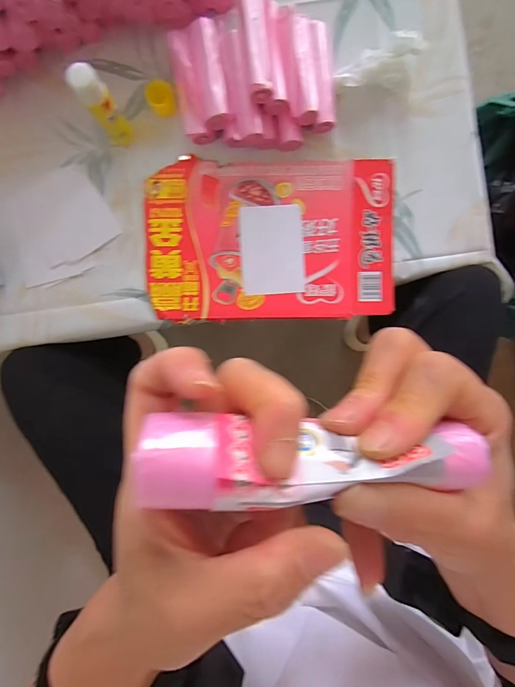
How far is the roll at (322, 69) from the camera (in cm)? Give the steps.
Edges: (320, 21), (325, 131)
True size ~ 13.7 cm
Apparent size = sqrt((325 - 320)**2 + (131 - 21)**2) = 110 px
Focal length ~ 350 px
Distance from the camera = focal length * true size / apparent size = 350 * 13.7 / 110 = 43.6 cm
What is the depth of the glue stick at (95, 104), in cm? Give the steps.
Edges: (71, 64), (130, 142)
True size ~ 11.1 cm
Apparent size = sqrt((130 - 71)**2 + (142 - 64)**2) = 98 px
Distance from the camera = focal length * true size / apparent size = 350 * 11.1 / 98 = 39.6 cm
